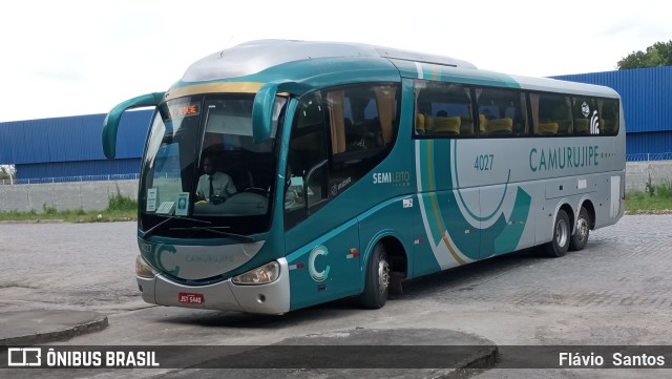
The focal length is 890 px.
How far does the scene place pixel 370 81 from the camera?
12352mm

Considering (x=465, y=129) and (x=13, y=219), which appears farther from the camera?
(x=13, y=219)

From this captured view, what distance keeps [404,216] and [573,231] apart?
6.74m

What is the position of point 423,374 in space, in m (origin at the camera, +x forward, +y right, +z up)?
(7.56, 0.74, -1.56)

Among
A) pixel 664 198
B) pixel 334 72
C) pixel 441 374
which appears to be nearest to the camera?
pixel 441 374

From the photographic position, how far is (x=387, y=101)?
1268 centimetres

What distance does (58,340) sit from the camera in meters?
10.7

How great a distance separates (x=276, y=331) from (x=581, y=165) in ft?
32.0

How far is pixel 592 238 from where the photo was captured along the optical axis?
21.2m

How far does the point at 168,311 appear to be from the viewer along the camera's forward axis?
13211 millimetres

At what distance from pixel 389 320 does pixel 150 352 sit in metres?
3.10

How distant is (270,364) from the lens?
27.0 feet

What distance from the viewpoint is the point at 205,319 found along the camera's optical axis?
40.0ft

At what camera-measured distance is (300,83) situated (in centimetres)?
1098

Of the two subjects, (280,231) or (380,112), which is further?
(380,112)

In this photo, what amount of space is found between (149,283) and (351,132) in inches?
129

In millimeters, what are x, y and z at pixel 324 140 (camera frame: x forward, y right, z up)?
(11328, -140, 626)

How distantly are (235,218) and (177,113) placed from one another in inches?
63.8

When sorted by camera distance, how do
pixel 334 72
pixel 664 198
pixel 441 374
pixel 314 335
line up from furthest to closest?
pixel 664 198
pixel 334 72
pixel 314 335
pixel 441 374

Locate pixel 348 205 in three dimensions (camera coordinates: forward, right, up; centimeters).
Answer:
(1162, 16, -20)

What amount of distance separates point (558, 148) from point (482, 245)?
3.69 meters

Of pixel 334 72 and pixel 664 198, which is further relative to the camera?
pixel 664 198

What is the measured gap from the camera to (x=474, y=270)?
16453 millimetres
